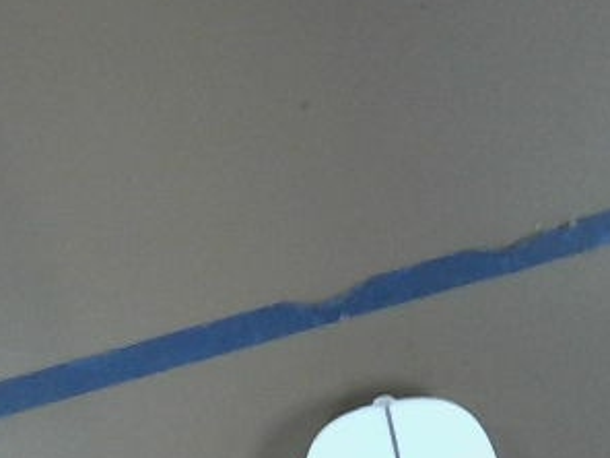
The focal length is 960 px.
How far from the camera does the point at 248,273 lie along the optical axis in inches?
10.36

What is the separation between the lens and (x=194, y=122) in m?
0.254

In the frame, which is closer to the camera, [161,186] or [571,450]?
[161,186]

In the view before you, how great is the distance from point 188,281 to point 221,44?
6.4cm

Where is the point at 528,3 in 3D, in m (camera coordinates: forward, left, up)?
(0.257, -0.060, 0.060)

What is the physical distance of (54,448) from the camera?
267mm

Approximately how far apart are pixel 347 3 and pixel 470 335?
3.88 inches

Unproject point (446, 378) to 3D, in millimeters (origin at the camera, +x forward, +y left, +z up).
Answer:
(274, -41, -43)

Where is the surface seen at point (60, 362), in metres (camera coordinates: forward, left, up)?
(0.263, 0.067, -0.036)

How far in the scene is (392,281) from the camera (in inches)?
10.53

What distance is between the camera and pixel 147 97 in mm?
252

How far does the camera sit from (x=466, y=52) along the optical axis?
0.846ft

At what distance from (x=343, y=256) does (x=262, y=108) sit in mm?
46

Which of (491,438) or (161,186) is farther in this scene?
(491,438)

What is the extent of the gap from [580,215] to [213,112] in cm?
10.6

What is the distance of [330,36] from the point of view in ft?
0.833

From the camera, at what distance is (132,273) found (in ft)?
0.854

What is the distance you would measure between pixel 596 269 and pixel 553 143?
0.039 m

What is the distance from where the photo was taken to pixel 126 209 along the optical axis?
0.257 m

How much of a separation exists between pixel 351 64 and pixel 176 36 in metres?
0.046

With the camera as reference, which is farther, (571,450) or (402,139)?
(571,450)
